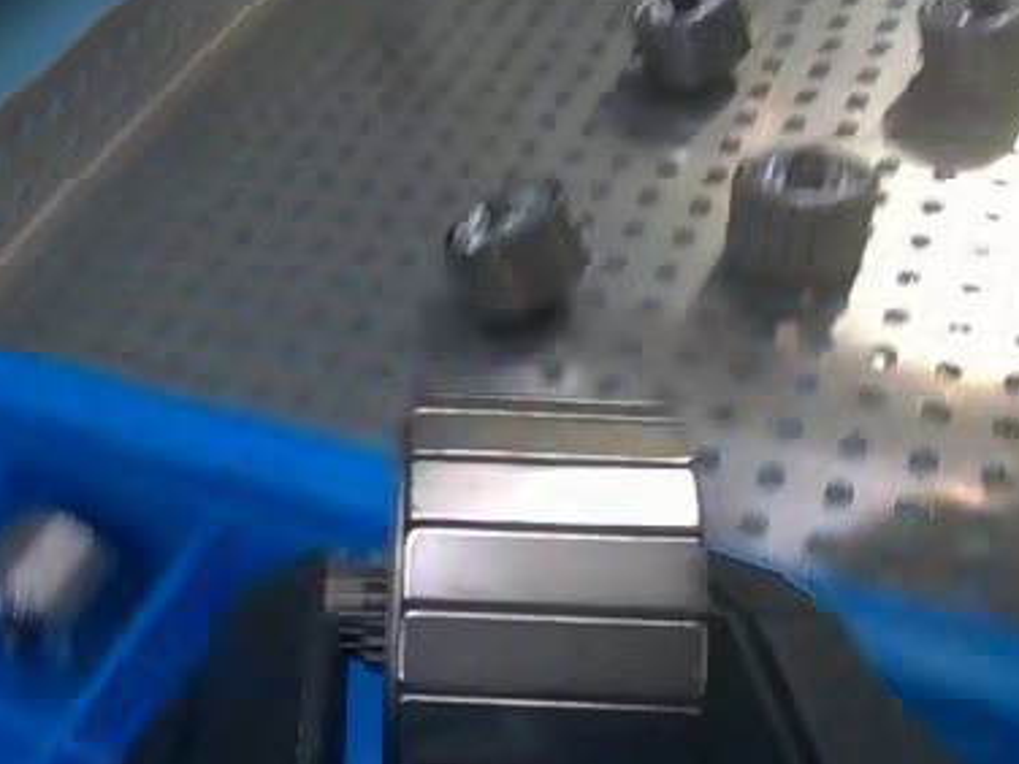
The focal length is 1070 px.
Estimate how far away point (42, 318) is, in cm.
33.7
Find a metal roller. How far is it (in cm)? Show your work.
Position in the image: (529, 624)
Opposite edges: (331, 608), (705, 608)
Size in the image = 705 - 331 = 374 px
True size ~ 2.9 cm
Depth = focal length * true size / size in the image = 1070 * 2.9 / 374 = 8.3 cm
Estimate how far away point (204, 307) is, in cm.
32.2
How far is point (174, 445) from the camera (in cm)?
20.4
